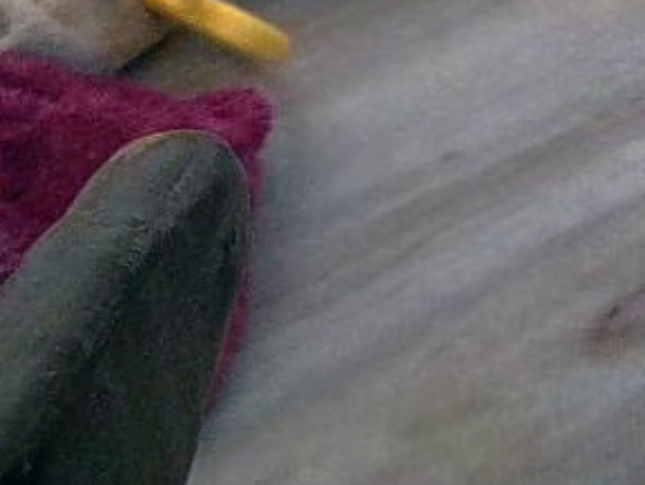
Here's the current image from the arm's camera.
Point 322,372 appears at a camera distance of 21.9cm.
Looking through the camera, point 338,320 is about 22.9cm away.
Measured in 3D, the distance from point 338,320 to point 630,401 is 7.3cm.
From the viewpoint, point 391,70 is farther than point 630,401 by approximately 10.4cm.
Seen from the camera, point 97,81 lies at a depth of 28.6cm.
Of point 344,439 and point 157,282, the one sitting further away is point 344,439.
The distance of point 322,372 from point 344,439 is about 1.9cm.
